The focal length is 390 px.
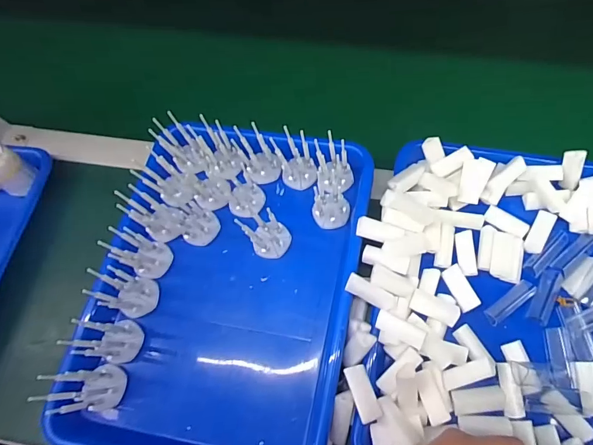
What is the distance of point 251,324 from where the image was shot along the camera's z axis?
0.399 metres

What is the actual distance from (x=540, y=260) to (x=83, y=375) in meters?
0.432

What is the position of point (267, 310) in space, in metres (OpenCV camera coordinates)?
(-0.026, 0.087, 0.402)

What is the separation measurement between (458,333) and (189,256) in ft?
0.932

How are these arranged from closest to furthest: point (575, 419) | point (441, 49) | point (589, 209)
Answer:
point (575, 419), point (589, 209), point (441, 49)

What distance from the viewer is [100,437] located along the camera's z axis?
1.246ft

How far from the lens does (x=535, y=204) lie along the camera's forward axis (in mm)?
392

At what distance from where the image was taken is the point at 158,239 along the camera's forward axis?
1.441ft

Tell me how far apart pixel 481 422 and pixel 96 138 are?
0.546 m

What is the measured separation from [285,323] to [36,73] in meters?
0.680

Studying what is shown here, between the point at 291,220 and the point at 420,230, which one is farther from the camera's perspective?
the point at 291,220

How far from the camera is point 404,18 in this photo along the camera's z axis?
91.6 cm

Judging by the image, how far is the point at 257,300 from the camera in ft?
1.333

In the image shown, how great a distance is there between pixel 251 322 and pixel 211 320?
0.039m

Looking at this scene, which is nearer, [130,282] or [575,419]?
[575,419]

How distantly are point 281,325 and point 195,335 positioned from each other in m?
0.085

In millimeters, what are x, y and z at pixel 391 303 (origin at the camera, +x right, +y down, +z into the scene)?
(91, 76, 364)

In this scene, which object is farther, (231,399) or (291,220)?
(291,220)

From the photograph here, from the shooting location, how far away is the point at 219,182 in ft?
1.436

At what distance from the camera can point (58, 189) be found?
513 mm

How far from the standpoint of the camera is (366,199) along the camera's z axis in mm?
405

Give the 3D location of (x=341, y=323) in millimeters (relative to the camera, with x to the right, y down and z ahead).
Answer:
(44, 92, 360)

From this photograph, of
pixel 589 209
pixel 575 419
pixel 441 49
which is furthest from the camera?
pixel 441 49
